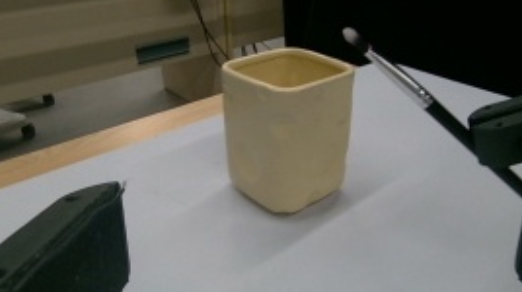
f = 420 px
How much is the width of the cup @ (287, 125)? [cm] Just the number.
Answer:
10
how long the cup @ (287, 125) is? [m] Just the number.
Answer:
0.14
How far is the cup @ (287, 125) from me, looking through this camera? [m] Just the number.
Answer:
0.29
